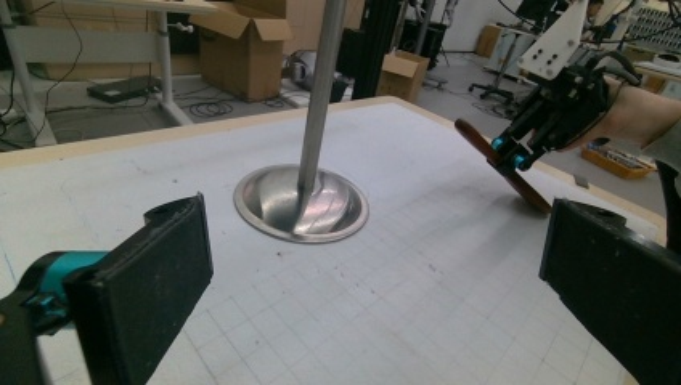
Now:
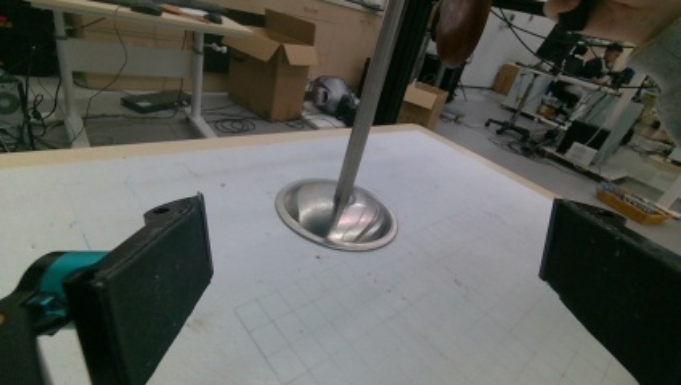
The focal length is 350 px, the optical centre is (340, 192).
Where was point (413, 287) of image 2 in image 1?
[384, 278]
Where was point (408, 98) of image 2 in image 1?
[388, 68]
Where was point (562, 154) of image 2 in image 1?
hidden
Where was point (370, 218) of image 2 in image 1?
[339, 205]
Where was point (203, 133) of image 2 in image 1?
[177, 120]
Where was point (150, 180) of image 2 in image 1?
[91, 182]
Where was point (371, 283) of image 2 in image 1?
[338, 277]
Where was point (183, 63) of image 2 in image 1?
[149, 46]
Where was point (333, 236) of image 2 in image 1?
[297, 229]
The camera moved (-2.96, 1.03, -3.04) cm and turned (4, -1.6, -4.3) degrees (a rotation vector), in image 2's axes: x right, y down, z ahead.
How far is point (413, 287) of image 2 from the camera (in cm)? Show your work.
Match in image 1: (384, 278)
Lens distortion: small
Without the rotation = (384, 278) rotated by (-4, 1.6, 4.3) degrees = (387, 308)
Parallax in x = 387 - 413 = -26 px
Pixels from centre = 387 - 340 = 47 px
Depth = (focal length * move right - pixels from centre * move ahead) / parallax = (350 * (-2.96) - 47 * (-3.04)) / (-26) = (-1036 - (-142.88)) / (-26) = -893.12 / (-26) = 34.4 cm
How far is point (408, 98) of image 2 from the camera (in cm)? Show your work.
Match in image 1: (388, 68)
Lens distortion: small
Without the rotation = (388, 68) rotated by (-4, 1.6, 4.3) degrees = (405, 99)
Parallax in x = 405 - 408 = -3 px, too small to triangulate
Depth by eye ~ 286.3 cm
